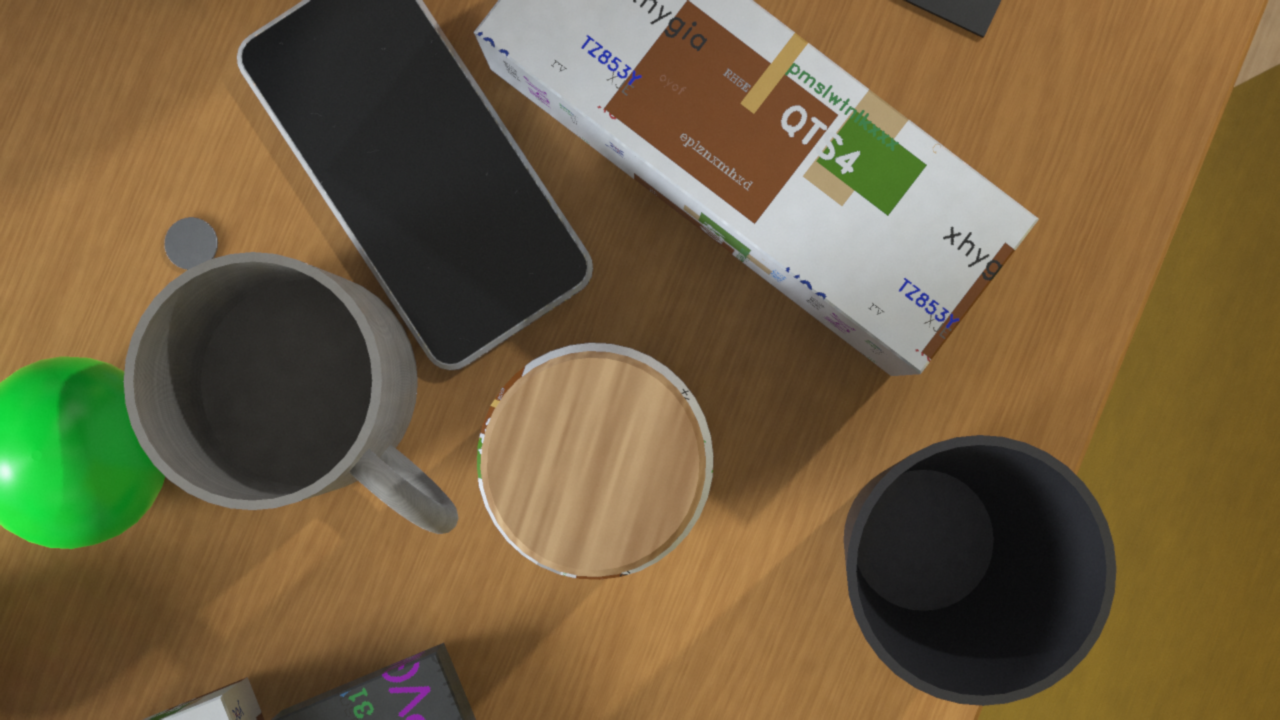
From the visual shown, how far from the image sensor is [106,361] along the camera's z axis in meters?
0.633

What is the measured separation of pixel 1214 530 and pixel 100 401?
2.257 ft

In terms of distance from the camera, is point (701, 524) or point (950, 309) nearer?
point (950, 309)

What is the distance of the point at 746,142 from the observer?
56.8 centimetres

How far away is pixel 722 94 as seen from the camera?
0.568m

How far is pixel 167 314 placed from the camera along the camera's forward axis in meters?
0.559

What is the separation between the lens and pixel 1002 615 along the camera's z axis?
0.587 m

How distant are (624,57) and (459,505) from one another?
17.7cm

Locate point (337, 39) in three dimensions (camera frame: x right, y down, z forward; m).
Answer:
(-0.110, -0.117, 0.627)

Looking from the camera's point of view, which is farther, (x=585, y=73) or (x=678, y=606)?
(x=678, y=606)

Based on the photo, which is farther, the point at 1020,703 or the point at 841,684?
the point at 1020,703

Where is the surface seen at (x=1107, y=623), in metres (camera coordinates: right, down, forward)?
(0.310, 0.175, 1.144)

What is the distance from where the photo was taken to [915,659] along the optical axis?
547 mm

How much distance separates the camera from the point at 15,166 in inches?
24.99

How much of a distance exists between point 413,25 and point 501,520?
8.74 inches

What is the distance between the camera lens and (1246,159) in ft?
4.129

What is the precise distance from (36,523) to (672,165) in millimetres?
243
